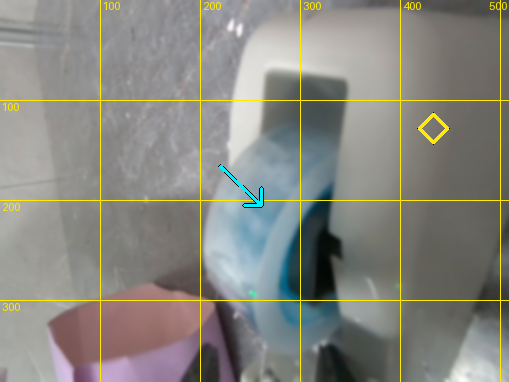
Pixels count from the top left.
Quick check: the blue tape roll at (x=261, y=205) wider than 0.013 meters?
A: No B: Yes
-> B
